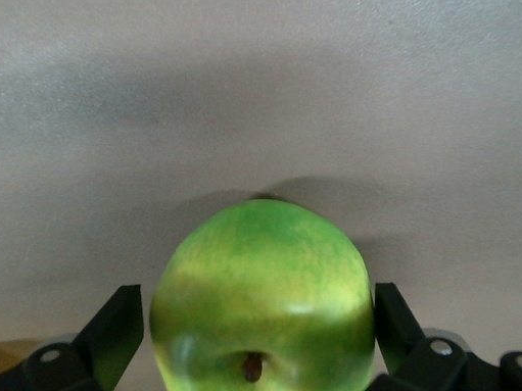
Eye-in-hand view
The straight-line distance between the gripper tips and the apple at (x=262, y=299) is 45 millimeters.
